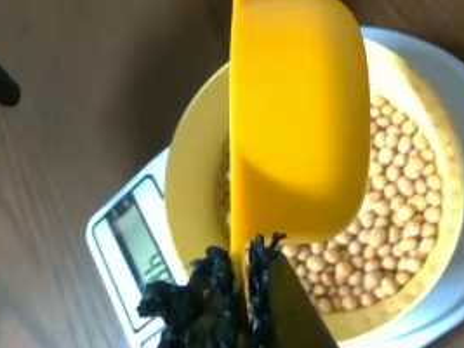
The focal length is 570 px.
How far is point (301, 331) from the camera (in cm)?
6.7
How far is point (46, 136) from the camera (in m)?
0.39
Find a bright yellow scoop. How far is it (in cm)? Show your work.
Location: (298, 54)
Edge pixels: (230, 128), (367, 128)
Size in the image = 367 - 230 = 137 px
Physical size ≈ 3.0 cm
Depth = focal length · physical size / size in the image = 570 · 3.0 / 137 = 12.5 cm
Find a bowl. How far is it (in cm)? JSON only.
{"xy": [198, 148], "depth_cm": 24.7}
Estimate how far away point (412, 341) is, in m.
0.23
